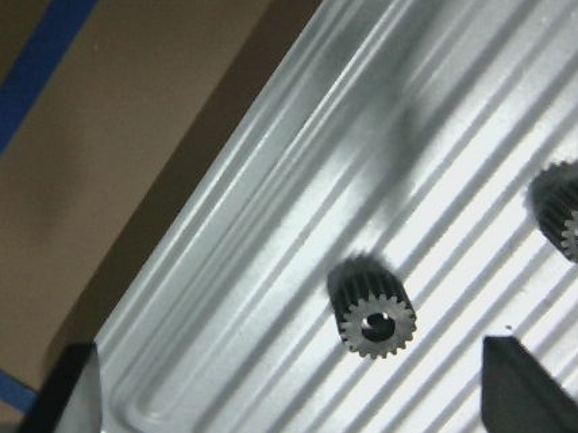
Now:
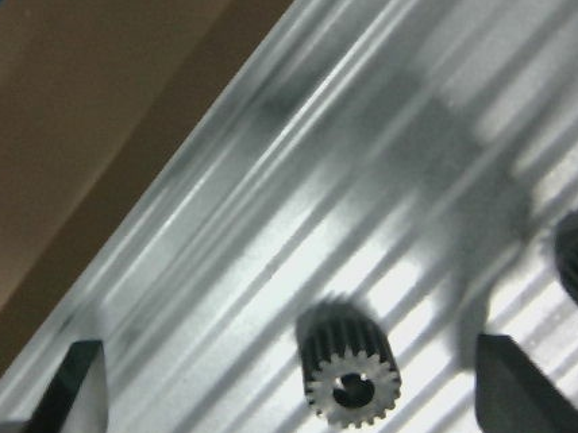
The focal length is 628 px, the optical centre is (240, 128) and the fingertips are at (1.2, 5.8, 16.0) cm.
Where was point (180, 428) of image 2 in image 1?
[238, 373]
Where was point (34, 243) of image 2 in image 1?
[110, 232]
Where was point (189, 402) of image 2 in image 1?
[244, 351]
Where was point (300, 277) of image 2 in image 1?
[328, 241]
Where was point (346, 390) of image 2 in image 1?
[372, 327]
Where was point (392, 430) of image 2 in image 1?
[414, 362]
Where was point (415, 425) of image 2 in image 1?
[432, 357]
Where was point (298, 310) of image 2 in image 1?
[328, 268]
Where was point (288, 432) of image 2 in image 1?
[328, 370]
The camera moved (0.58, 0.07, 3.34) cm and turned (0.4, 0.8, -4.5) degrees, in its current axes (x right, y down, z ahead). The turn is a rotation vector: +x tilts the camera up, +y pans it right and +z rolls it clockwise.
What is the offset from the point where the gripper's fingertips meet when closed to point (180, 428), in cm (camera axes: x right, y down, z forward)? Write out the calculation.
In image 1: (238, 373)
Lens distortion: small
With the camera's turn undone = (238, 373) rotated by (-0.4, -0.8, 4.5) degrees = (210, 377)
Disparity in y = 377 - 428 = -51 px
Pixels from centre = 377 - 128 = 249 px
Depth = (focal length × move down - pixels from centre × move ahead) / disparity = (628 × 0.07 - 249 × 3.34) / (-51) = (43.96 - 831.66) / (-51) = -787.7 / (-51) = 15.4 cm
Right of the camera = (x - centre x) × depth / focal length = (180 - 240) × 15.4 / 628 = -1.5 cm
Down from the camera = (y - centre y) × depth / focal length = (428 - 128) × 15.4 / 628 = 7.4 cm
From the fingertips = (right, down, depth) - fingertips = (-1.5, 7.4, 15.4) - (1.2, 5.8, 16.0) = (-2.7, 1.6, -0.6) cm
Is that point where the fingertips would close? maybe
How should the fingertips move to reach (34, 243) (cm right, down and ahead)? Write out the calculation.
In image 1: (110, 232)
Lens distortion: small
With the camera's turn undone = (110, 232) rotated by (-0.4, -0.8, 4.5) degrees = (93, 226)
Disparity in x = 93 - 34 = 59 px
Pixels from centre = 93 - 240 = -147 px
Depth = (focal length × move right - pixels from centre × move ahead) / disparity = (628 × 0.58 - (-147) × 3.34) / 59 = (364.24 - (-490.98)) / 59 = 855.22 / 59 = 14.5 cm
Right of the camera = (x - centre x) × depth / focal length = (34 - 240) × 14.5 / 628 = -4.8 cm
Down from the camera = (y - centre y) × depth / focal length = (243 - 128) × 14.5 / 628 = 2.7 cm
From the fingertips = (right, down, depth) - fingertips = (-4.8, 2.7, 14.5) - (1.2, 5.8, 16.0) = (-6.0, -3.1, -1.5) cm
Is that point where the fingertips would close? no
